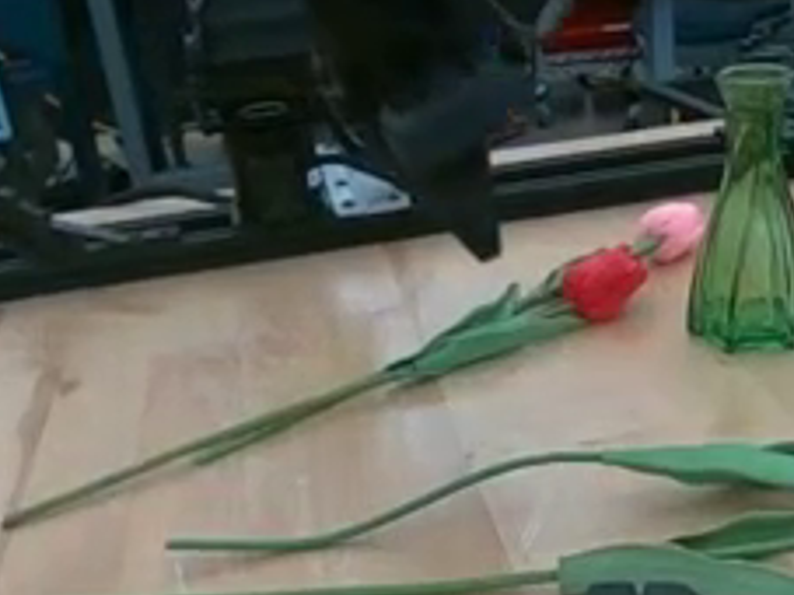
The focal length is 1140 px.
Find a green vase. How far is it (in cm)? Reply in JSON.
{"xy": [746, 215], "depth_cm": 52.5}
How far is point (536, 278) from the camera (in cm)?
65.9
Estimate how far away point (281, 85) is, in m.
0.671
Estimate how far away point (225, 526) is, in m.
0.444
